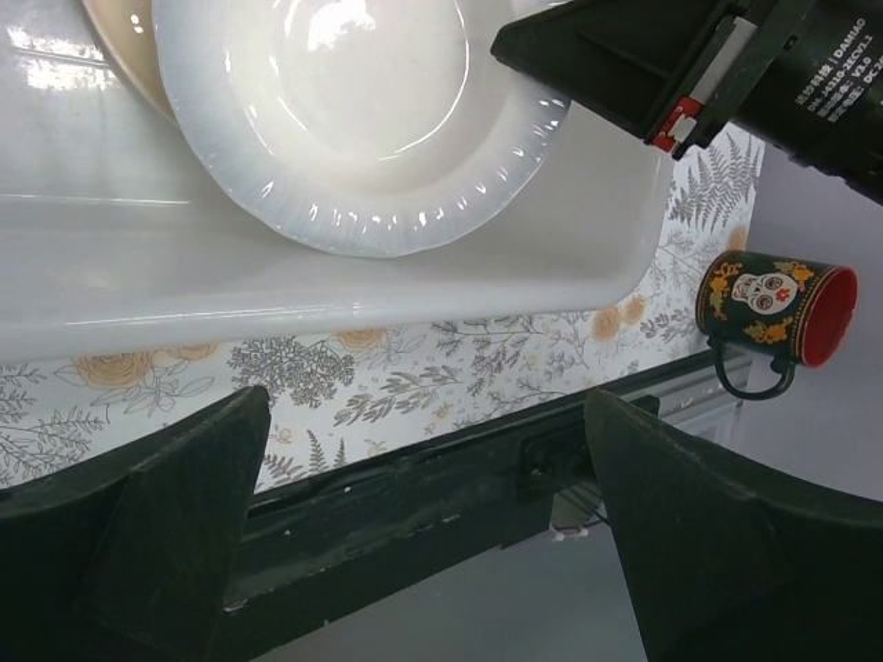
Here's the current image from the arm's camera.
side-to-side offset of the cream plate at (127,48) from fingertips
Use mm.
Left by 140 millimetres
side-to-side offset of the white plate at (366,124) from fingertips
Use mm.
Left by 30 millimetres
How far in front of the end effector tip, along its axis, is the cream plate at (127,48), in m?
0.178 metres
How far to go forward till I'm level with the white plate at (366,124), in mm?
160 millimetres
